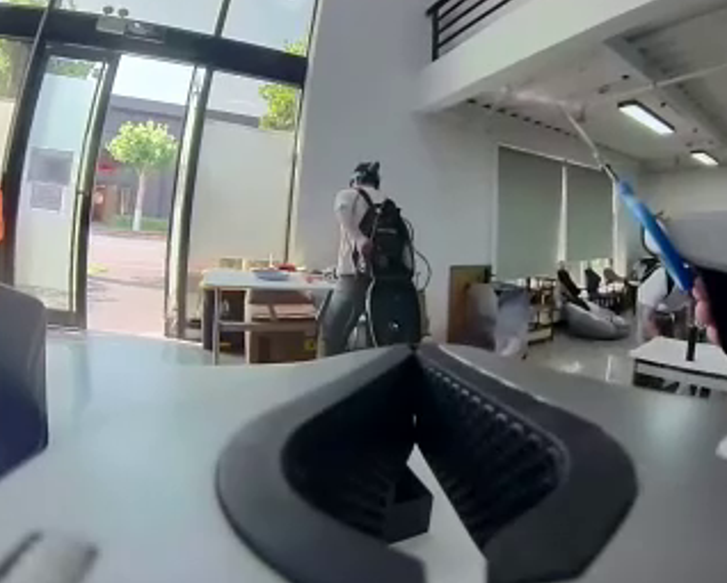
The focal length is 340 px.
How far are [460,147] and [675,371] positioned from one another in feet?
10.393

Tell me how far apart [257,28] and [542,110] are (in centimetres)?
351.3

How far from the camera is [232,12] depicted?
268.9 cm

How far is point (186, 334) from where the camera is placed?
126.83 inches

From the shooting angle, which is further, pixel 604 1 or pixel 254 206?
pixel 254 206

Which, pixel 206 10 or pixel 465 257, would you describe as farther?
pixel 465 257

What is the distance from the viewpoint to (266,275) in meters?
2.493

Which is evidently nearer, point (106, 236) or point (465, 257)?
point (106, 236)

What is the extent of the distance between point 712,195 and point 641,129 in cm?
225.9

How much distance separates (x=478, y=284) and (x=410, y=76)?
97.45 inches

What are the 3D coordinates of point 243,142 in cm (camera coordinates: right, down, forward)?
(-120.4, -136.6, 307.6)

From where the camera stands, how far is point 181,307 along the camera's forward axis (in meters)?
3.173

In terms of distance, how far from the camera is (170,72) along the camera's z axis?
8.830 ft

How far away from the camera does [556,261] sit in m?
4.648

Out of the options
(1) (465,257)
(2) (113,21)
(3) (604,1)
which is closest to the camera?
(3) (604,1)

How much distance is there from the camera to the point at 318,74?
9.673 feet

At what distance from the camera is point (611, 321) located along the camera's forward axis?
13.600 feet

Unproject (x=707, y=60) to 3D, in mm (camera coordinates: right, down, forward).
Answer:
(3095, -1828, 1677)

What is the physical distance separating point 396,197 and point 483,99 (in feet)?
5.234

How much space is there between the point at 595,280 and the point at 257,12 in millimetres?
6154

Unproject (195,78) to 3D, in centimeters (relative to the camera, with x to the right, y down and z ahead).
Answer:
(-169.9, -190.0, 276.0)

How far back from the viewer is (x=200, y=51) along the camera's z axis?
265.9cm

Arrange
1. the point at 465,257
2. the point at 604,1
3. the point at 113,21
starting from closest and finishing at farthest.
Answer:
the point at 604,1, the point at 113,21, the point at 465,257
